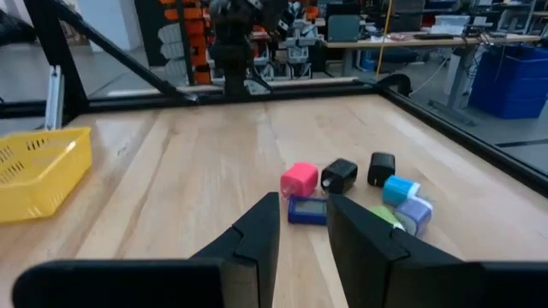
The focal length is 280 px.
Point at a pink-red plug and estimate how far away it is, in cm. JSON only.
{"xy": [300, 178], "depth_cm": 32.9}
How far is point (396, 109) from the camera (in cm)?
62.1
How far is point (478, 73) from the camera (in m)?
2.853
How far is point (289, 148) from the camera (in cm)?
46.7
